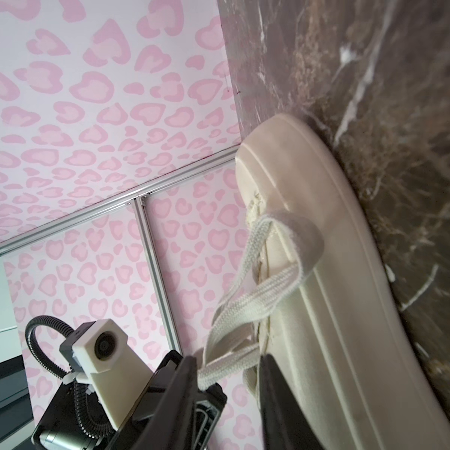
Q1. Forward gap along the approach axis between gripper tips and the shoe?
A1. around 26 millimetres

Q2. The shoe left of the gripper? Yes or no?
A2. no

